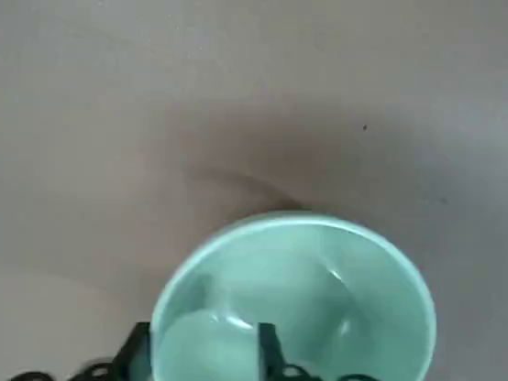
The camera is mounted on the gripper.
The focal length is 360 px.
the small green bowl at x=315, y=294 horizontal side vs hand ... right
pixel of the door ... not in view
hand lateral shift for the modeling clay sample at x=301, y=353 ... can't see any modeling clay sample
